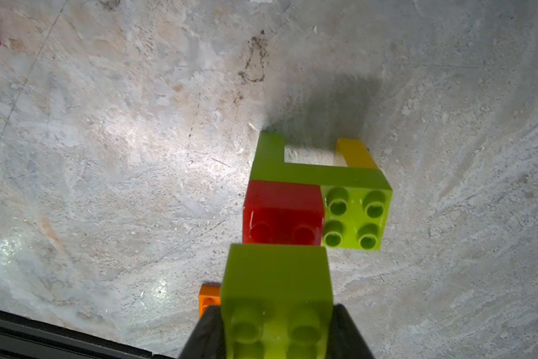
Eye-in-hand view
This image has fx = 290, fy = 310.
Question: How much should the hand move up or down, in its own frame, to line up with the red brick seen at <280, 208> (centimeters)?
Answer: 2.1 centimeters up

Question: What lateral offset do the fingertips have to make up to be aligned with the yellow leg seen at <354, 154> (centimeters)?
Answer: 4.4 centimeters right

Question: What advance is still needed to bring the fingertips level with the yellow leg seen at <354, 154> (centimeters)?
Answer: 8.2 centimeters

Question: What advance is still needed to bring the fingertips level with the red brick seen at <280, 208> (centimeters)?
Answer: 2.8 centimeters

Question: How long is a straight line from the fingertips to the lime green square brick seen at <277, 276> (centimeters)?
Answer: 2.0 centimeters

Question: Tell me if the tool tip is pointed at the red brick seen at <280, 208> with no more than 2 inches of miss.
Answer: Yes

